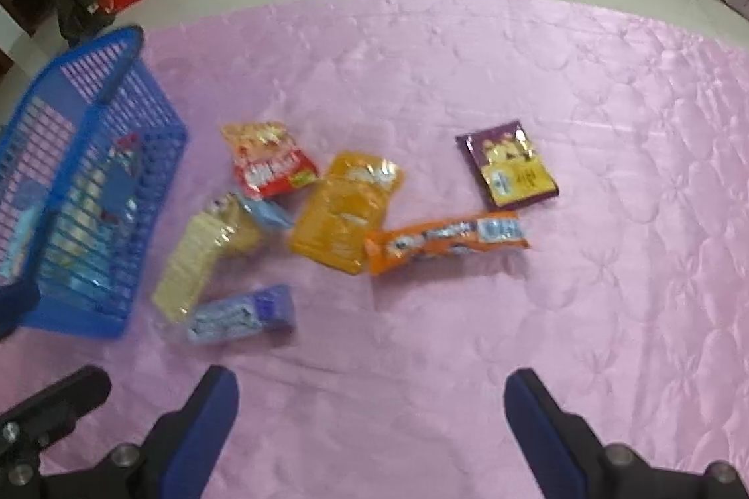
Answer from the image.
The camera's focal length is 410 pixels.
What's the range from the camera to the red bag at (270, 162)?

30.8 centimetres

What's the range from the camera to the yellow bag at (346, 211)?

29.0 centimetres

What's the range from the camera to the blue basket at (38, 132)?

29.5 centimetres

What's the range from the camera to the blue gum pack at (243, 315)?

26.4 centimetres

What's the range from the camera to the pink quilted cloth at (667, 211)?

24.9 centimetres

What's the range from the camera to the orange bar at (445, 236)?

25.2 centimetres

